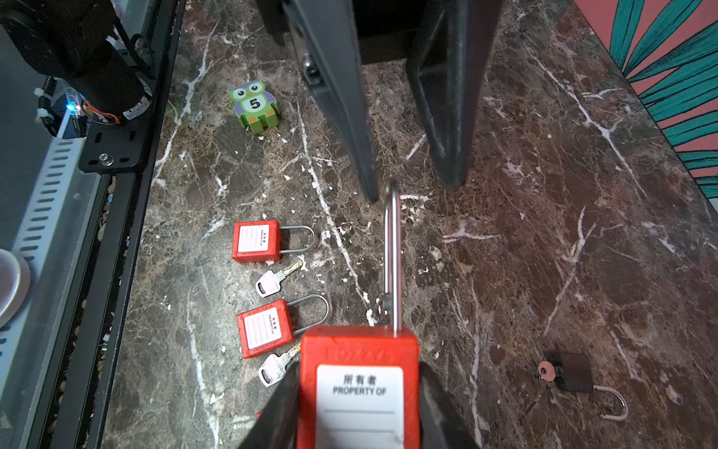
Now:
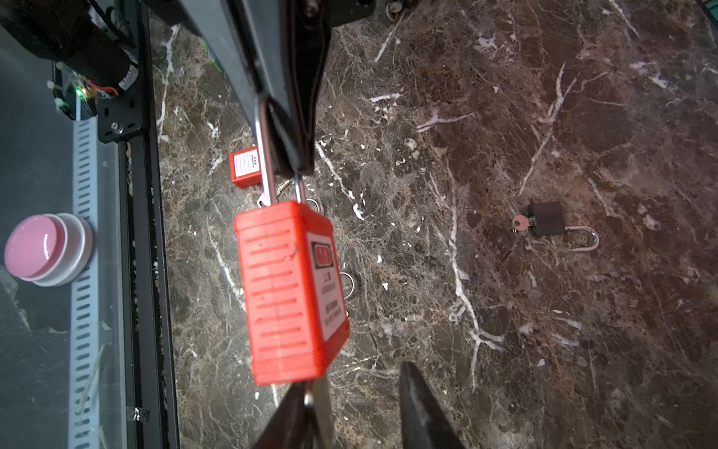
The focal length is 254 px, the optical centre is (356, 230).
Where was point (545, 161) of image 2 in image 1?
[569, 303]
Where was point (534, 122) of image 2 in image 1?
[558, 258]
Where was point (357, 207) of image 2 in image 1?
[371, 313]
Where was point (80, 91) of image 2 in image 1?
[73, 107]
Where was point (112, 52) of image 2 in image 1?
[128, 82]
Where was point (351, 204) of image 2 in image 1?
[364, 308]
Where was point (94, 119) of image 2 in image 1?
[80, 141]
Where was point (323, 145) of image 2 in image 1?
[342, 233]
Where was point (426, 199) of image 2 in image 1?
[448, 320]
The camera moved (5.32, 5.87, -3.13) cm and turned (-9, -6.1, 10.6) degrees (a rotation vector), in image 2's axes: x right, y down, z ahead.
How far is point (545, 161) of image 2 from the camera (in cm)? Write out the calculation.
Same point in image 1: (569, 303)
Lens distortion: small
Without the rotation = (569, 303) rotated by (9, 6.1, -10.6) degrees = (621, 221)
Shift in x = 621 - 545 = 76 px
Pixels from centre = 621 - 356 = 265 px
Depth = (focal length * move right - pixels from centre * move ahead) / shift = (254 * 5.32 - 265 * (-3.13)) / 76 = (1351.28 - (-829.45)) / 76 = 2180.73 / 76 = 28.7 cm
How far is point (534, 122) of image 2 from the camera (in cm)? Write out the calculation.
Same point in image 1: (558, 258)
Lens distortion: small
Without the rotation = (558, 258) rotated by (9, 6.1, -10.6) degrees = (606, 175)
Shift in x = 606 - 534 = 72 px
Pixels from centre = 606 - 356 = 250 px
Depth = (focal length * move right - pixels from centre * move ahead) / shift = (254 * 5.32 - 250 * (-3.13)) / 72 = (1351.28 - (-782.5)) / 72 = 2133.78 / 72 = 29.6 cm
